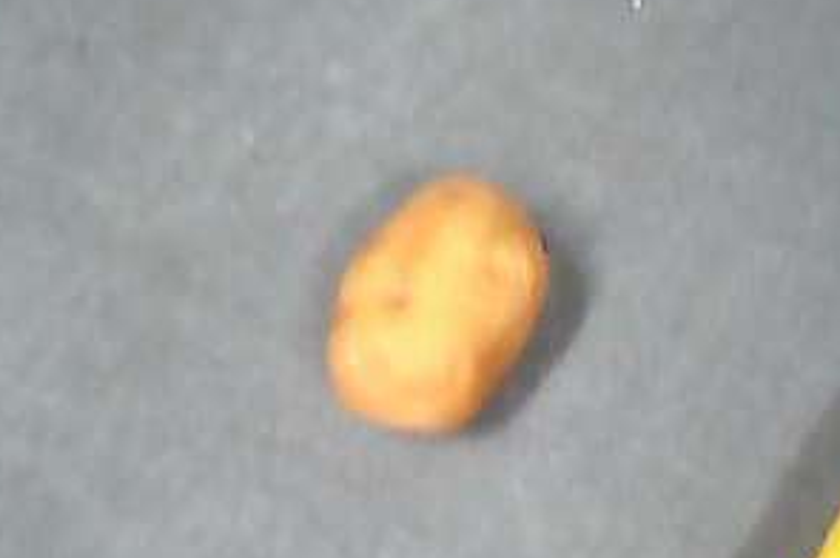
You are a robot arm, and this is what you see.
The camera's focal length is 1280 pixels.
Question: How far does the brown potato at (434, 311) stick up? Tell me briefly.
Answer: As it sits, the brown potato at (434, 311) is 6 cm tall.

